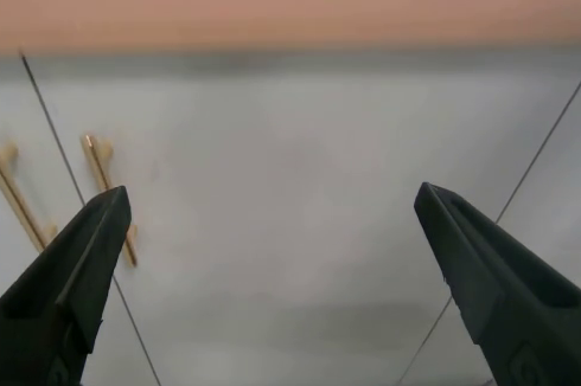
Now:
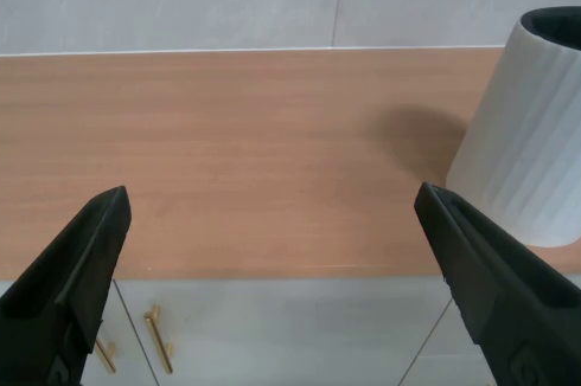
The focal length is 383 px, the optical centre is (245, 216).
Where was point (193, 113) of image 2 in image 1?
out of view
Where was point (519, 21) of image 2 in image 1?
out of view
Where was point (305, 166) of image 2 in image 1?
out of view
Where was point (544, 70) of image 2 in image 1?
out of view
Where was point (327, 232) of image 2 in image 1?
out of view
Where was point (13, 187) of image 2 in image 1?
out of view
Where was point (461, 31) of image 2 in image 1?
out of view
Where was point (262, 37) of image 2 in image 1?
out of view
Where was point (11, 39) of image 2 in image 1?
out of view
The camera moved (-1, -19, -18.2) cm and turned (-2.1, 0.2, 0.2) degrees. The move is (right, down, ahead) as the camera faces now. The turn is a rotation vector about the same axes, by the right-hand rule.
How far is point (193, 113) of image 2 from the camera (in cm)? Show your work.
In image 1: out of view, so can't triangulate
Estimated depth ≈ 61.2 cm
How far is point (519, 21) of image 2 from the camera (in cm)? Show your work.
In image 1: out of view, so can't triangulate
Estimated depth ≈ 31.3 cm
